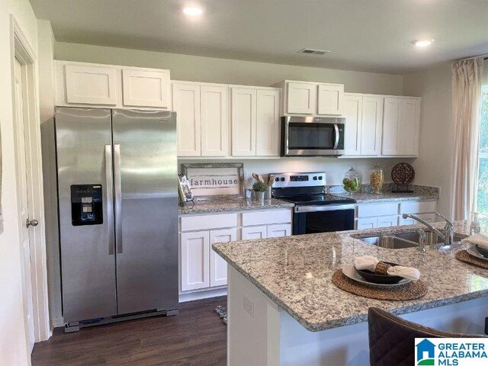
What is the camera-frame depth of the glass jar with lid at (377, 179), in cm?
441.8
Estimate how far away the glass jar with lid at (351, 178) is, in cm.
432.8
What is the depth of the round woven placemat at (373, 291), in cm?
138.8
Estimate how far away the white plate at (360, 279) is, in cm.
147.4
